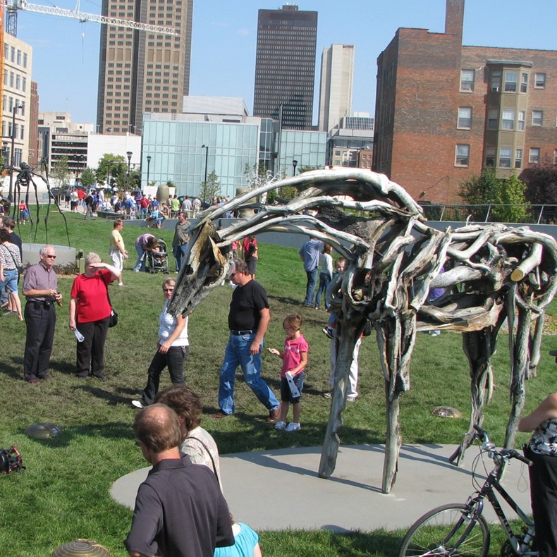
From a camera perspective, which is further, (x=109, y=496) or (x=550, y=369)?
(x=550, y=369)

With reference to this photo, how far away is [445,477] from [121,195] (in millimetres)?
42989

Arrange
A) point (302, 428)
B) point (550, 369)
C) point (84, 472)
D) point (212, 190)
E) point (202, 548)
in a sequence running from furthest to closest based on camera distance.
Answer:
point (212, 190)
point (550, 369)
point (302, 428)
point (84, 472)
point (202, 548)

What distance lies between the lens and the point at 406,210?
7.44 meters

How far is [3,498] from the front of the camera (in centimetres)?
674

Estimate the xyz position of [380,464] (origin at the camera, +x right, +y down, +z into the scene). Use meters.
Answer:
(1.11, 2.04, 8.42)

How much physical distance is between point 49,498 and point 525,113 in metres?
55.0

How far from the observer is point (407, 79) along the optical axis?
183 feet

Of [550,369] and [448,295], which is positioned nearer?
[448,295]

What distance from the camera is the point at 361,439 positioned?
9494mm

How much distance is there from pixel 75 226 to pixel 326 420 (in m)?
22.9

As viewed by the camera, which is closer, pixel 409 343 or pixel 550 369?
pixel 409 343

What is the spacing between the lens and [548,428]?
549 centimetres

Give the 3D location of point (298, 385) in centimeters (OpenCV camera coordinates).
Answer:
(26, 137, 992)

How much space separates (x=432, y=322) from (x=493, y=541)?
2.10 meters

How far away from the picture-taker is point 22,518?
6340mm

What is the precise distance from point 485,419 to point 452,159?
47445 millimetres

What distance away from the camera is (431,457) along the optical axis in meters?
8.79

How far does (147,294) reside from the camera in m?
17.7

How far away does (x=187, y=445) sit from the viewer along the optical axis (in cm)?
447

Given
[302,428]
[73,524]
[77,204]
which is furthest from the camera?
[77,204]

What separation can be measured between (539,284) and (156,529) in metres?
5.97

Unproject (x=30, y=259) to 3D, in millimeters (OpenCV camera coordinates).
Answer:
(-5569, -433, 17511)
